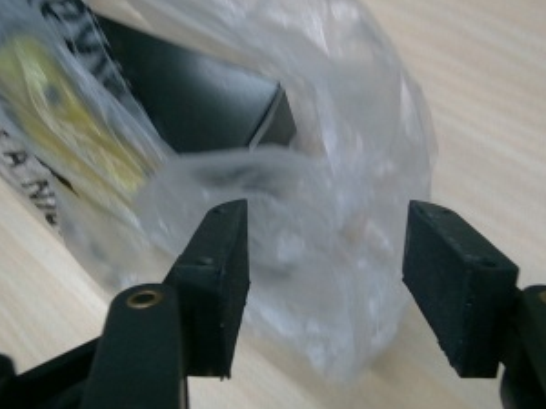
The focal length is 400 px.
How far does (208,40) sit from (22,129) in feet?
0.362

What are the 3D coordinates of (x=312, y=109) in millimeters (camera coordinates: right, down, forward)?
(21, -50, 210)

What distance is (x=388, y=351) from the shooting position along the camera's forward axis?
179mm

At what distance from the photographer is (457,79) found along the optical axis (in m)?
0.216

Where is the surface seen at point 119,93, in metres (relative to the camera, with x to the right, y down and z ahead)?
(-0.071, -0.052, 0.188)

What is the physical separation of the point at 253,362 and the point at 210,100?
0.407ft

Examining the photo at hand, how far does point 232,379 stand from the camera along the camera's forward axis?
189mm

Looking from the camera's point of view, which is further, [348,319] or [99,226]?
[99,226]

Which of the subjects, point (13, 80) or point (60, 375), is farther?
point (13, 80)

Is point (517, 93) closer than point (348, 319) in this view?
No

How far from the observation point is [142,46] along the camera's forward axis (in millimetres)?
192

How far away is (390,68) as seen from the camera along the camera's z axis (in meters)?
0.217

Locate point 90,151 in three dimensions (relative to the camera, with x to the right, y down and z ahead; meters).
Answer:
(-0.085, -0.025, 0.189)

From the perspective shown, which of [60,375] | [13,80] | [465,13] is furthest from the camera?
[465,13]

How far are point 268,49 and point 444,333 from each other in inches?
7.66

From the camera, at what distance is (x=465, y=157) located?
20.1 cm

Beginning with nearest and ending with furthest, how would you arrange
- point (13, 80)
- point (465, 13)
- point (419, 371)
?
1. point (419, 371)
2. point (13, 80)
3. point (465, 13)

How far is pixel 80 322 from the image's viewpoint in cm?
21.2

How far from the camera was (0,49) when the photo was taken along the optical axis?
20.4cm

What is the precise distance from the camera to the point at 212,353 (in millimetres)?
73

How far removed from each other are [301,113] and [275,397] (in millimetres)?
142

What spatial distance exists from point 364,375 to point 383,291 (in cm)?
3.9

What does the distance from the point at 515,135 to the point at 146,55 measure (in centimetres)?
19.0
